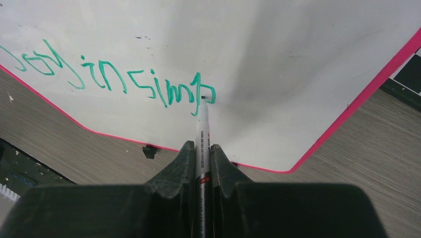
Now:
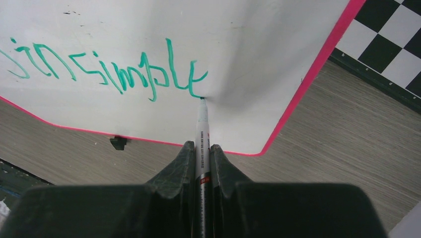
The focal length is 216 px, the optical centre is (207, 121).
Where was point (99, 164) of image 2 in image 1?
[128, 171]
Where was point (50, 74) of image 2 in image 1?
[105, 86]
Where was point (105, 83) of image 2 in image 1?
[154, 96]
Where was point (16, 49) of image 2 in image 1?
[82, 65]
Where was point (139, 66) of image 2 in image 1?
[191, 84]
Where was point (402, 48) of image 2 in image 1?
out of view
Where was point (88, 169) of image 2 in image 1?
[118, 175]
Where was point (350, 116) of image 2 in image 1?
[384, 135]
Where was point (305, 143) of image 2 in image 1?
[335, 161]
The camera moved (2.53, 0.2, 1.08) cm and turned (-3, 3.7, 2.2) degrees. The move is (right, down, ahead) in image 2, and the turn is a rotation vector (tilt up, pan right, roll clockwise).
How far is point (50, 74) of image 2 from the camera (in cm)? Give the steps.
Match in image 1: (105, 86)
Lens distortion: small
With the camera's turn undone = (105, 86) rotated by (3, -3.7, -2.2) degrees = (85, 77)
Disparity in x = 85 − 50 = 35 px
Pixels from centre = 85 − 207 = -122 px
Depth = (focal length × move right − pixels from centre × move ahead) / disparity = (216 × 2.53 − (-122) × 1.08) / 35 = (546.48 − (-131.76)) / 35 = 678.24 / 35 = 19.4 cm
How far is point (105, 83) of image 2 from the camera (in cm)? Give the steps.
Match in image 1: (154, 96)
Lens distortion: small
With the camera's turn undone = (154, 96) rotated by (3, -3.7, -2.2) degrees = (137, 86)
Disparity in x = 137 − 105 = 32 px
Pixels from centre = 137 − 207 = -70 px
Depth = (focal length × move right − pixels from centre × move ahead) / disparity = (216 × 2.53 − (-70) × 1.08) / 32 = (546.48 − (-75.6)) / 32 = 622.08 / 32 = 19.4 cm
